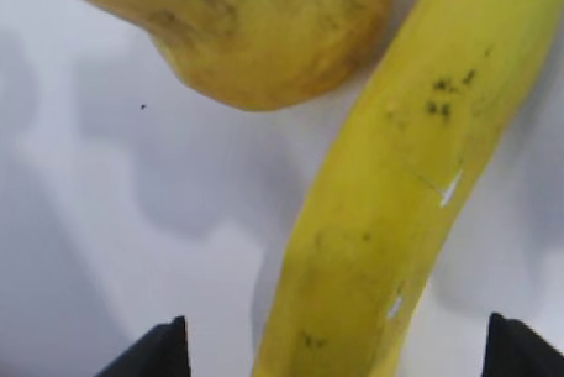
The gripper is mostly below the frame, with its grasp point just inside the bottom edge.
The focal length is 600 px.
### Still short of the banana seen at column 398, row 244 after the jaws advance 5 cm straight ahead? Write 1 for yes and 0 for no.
0

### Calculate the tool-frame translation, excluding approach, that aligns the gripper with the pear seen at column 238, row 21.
1.9 cm to the left; 6.1 cm up

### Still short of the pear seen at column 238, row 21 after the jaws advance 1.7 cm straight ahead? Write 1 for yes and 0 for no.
1

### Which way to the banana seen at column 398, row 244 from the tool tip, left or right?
Right

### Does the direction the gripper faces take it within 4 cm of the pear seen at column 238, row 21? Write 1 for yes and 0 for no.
0

